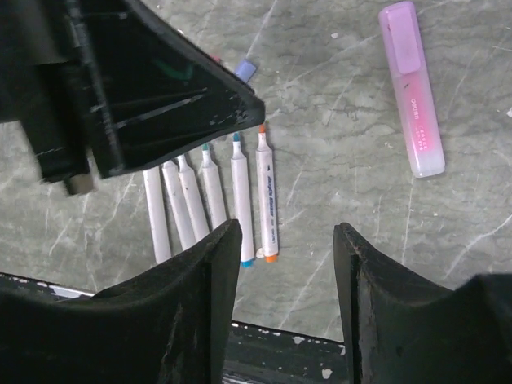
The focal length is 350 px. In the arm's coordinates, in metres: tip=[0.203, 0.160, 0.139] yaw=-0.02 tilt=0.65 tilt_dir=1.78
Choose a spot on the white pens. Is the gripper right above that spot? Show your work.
White pens: pixel (210, 196)
Where the gripper would land: (324, 171)
Gap right in the image ≈ -0.091 m
Gap up in the image ≈ -0.023 m
Image right, in the arm's axes = (cos(yaw), sin(yaw)) = (cos(-0.02), sin(-0.02)) = (1.000, -0.020)
Image up, in the arm's axes = (-sin(yaw), cos(yaw)) = (0.020, 1.000)
Move = gap right × image right + gap up × image up = -0.091 × (1.000, -0.020) + (-0.023) × (0.020, 1.000) = (-0.091, -0.021) m
Goal = tip + move = (0.203, 0.160) + (-0.091, -0.021) = (0.112, 0.139) m
Distance to move = √((-0.091)² + (-0.021)²) = 0.093 m
Lined up (within 0.02 m)? 0.093 ≥ 0.02, so no
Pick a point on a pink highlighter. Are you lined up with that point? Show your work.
Pink highlighter: pixel (412, 90)
Where the gripper would land: (324, 171)
Gap right in the image ≈ 0.061 m
Gap up in the image ≈ 0.060 m
Image right, in the arm's axes = (cos(yaw), sin(yaw)) = (cos(-0.02), sin(-0.02)) = (1.000, -0.020)
Image up, in the arm's axes = (-sin(yaw), cos(yaw)) = (0.020, 1.000)
Move = gap right × image right + gap up × image up = 0.061 × (1.000, -0.020) + 0.060 × (0.020, 1.000) = (0.062, 0.059) m
Goal = tip + move = (0.203, 0.160) + (0.062, 0.059) = (0.265, 0.219) m
Distance to move = √(0.062² + 0.059²) = 0.086 m
Lined up (within 0.02 m)? 0.086 ≥ 0.02, so no
